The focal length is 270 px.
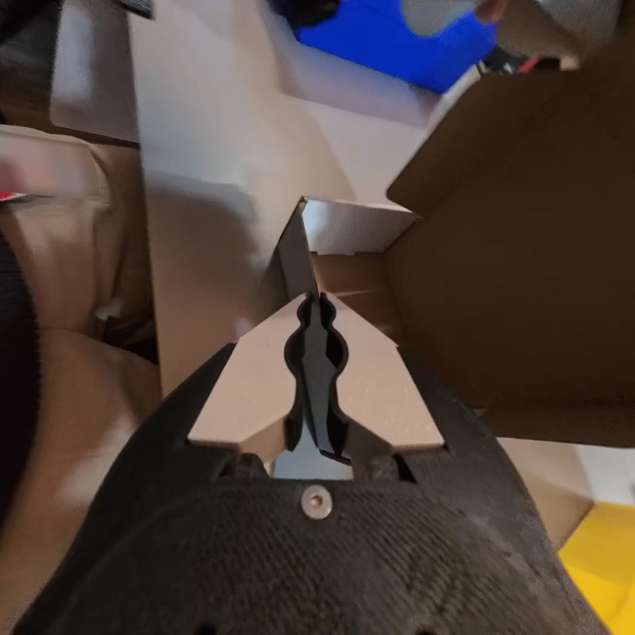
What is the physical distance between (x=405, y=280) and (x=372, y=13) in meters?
0.30

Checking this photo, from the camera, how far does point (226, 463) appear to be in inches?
2.37

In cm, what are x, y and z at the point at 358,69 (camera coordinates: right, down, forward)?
(5.1, -31.0, 33.2)

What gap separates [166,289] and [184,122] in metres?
0.14

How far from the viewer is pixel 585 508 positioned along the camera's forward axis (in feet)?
0.90

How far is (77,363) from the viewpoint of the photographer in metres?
0.20

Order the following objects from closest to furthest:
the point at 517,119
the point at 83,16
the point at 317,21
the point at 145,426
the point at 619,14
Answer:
1. the point at 145,426
2. the point at 619,14
3. the point at 517,119
4. the point at 317,21
5. the point at 83,16

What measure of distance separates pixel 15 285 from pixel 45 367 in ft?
0.18

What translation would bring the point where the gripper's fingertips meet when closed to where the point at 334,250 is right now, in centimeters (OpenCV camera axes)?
(1.5, -4.1, 7.1)

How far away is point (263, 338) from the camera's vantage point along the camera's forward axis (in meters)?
0.10

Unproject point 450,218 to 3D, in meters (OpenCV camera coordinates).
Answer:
(0.090, -0.067, 0.180)

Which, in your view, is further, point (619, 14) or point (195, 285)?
point (195, 285)

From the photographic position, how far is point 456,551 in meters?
0.04

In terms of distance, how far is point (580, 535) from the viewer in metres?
0.25

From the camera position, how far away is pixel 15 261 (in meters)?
0.17

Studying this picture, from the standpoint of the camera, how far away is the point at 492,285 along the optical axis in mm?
161

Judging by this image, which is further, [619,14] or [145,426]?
[619,14]

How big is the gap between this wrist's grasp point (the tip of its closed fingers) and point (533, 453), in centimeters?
28.5

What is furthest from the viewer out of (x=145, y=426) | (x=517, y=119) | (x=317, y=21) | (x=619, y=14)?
(x=317, y=21)

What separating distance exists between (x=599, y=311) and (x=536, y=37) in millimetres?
119

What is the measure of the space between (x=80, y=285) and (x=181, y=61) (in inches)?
7.96

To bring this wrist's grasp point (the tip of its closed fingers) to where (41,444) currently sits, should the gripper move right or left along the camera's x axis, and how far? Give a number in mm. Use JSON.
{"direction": "left", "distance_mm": 178}

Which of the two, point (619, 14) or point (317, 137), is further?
point (317, 137)

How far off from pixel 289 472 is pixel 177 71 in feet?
1.01

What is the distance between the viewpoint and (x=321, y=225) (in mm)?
190

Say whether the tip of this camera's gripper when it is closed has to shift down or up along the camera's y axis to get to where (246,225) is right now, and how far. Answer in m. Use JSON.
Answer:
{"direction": "up", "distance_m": 0.054}

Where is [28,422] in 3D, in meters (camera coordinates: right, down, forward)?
(-0.175, 0.064, 0.161)
